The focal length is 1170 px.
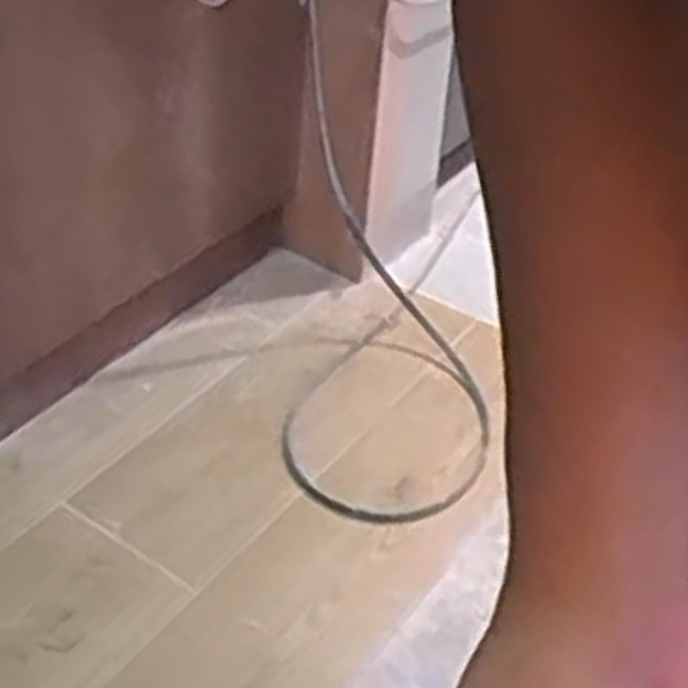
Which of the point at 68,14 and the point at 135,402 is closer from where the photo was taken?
the point at 68,14

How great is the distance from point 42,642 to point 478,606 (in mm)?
462

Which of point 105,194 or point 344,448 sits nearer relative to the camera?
point 105,194

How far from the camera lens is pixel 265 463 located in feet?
4.543

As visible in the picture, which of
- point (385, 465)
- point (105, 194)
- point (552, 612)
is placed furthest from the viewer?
point (385, 465)

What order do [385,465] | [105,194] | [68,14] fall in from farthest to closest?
[385,465] → [105,194] → [68,14]

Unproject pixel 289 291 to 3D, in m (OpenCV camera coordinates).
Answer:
(-0.076, -0.074, 1.622)

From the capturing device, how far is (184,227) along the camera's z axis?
4.675 feet

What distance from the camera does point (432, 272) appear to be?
66.36 inches

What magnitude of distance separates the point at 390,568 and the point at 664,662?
913mm

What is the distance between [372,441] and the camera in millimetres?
1424

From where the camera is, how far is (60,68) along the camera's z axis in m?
1.114

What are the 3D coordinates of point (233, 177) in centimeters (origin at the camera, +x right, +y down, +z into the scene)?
(-14.0, -21.1, 146.0)

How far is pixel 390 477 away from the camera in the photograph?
1386 mm

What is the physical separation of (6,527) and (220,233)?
454 millimetres

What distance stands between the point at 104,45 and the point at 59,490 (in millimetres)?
493

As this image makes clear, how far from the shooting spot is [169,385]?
1.463 metres

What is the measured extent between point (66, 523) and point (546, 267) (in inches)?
38.31

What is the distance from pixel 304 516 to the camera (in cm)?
133.9

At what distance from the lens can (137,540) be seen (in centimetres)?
128.9

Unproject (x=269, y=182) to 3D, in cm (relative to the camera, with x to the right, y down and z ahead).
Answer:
(-9.9, -21.3, 153.0)

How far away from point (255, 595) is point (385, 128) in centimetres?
61.0

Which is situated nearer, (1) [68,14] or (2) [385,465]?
(1) [68,14]
